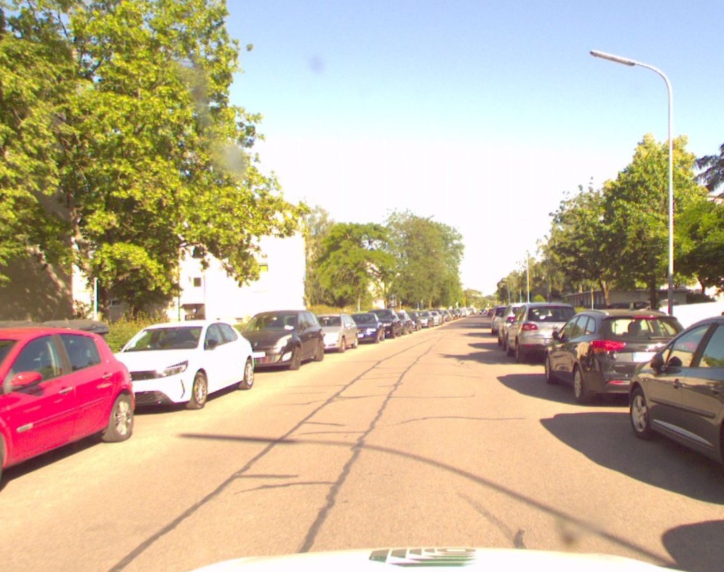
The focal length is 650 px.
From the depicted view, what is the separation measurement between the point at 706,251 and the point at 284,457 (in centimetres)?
1733

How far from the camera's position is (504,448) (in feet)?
22.8

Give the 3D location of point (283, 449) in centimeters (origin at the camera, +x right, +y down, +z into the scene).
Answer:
(-86, 184, 745)

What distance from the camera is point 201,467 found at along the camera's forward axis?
271 inches

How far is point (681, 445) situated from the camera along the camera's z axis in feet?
20.1

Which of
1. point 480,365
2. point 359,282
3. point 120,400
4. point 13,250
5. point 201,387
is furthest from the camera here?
point 359,282

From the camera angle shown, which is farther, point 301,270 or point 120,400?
point 301,270

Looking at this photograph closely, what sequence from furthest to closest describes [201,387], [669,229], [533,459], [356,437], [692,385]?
[669,229], [201,387], [356,437], [533,459], [692,385]

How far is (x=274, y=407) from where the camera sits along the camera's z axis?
10970 mm

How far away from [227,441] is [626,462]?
4694 millimetres

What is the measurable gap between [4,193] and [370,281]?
1826 inches

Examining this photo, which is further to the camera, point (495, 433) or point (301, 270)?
point (301, 270)

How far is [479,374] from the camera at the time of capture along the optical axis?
14.9 meters

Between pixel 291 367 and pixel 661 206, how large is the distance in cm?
1575

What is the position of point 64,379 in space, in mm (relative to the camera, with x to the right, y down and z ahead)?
(-3188, 1017, 7354)

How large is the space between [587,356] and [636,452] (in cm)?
295

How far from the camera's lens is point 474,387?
40.7 ft

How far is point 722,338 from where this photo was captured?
211 inches

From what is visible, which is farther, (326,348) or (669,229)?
(669,229)

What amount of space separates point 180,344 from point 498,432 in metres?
6.07

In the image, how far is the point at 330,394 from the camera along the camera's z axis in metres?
12.2

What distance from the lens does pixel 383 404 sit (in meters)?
10.5

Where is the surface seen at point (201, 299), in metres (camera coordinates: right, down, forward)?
(-14.91, 1.30, 63.23)
